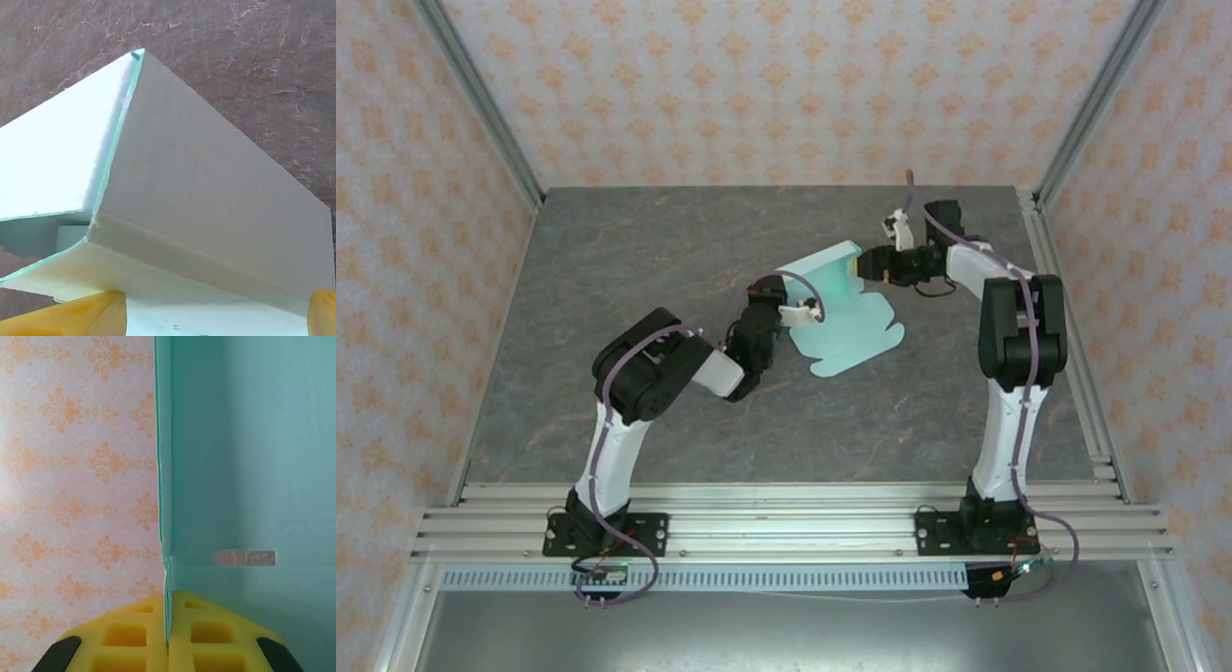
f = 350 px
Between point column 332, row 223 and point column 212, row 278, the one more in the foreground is point column 212, row 278.
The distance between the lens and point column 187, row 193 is 8.0 centimeters.
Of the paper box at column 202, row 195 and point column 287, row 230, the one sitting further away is point column 287, row 230.
